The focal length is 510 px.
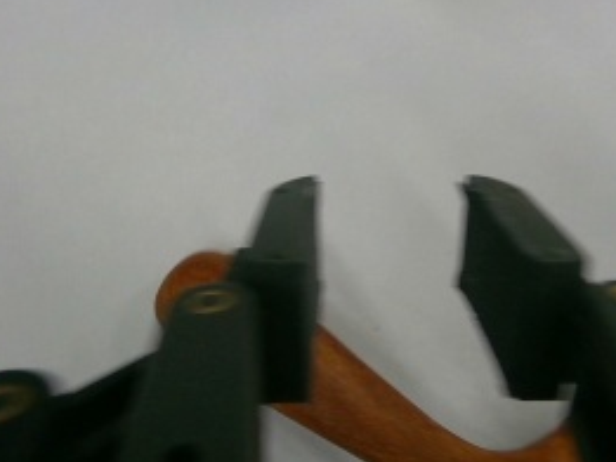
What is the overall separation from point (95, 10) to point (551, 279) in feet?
0.638

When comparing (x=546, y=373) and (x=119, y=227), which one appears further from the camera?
(x=119, y=227)

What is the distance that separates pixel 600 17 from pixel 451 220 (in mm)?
113

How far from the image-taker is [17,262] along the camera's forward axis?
16.7 cm

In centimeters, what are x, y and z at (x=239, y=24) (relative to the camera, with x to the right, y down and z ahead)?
(-2.6, -7.8, 19.8)

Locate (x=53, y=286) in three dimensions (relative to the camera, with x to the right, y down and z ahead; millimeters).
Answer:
(-77, 17, 164)

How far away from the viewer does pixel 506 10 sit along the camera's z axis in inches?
7.81

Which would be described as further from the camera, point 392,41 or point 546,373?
point 392,41

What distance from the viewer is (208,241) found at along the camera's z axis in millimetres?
168

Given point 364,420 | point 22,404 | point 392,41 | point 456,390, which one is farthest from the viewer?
point 392,41

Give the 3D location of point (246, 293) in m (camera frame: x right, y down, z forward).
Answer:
(-0.009, 0.009, 0.076)

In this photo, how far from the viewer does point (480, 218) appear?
0.309ft

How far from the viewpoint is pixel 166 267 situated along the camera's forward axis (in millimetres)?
165

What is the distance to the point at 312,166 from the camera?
0.176m

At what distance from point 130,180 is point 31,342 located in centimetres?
5.8

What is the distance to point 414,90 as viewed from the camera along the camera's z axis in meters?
0.186

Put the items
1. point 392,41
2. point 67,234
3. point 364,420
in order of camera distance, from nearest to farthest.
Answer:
point 364,420 → point 67,234 → point 392,41

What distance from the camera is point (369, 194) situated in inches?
6.78

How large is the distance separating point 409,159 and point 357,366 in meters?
0.077

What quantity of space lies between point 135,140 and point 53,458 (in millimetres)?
136

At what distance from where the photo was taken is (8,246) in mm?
169

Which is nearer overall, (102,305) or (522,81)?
(102,305)
